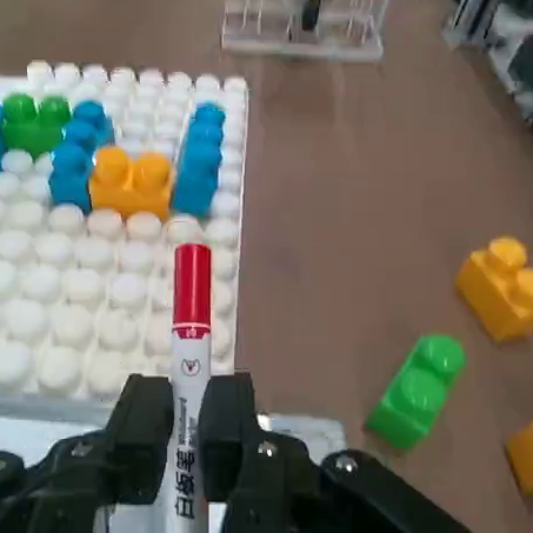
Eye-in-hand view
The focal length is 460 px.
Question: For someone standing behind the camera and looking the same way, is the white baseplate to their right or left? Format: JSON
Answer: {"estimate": "left"}

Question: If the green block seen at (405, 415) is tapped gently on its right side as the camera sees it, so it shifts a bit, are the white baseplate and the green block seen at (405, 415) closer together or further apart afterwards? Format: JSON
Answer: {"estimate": "closer together"}

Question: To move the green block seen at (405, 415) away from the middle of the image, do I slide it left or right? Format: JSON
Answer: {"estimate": "right"}

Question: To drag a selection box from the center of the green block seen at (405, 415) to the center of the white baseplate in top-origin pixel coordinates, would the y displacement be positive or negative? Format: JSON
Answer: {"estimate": "negative"}

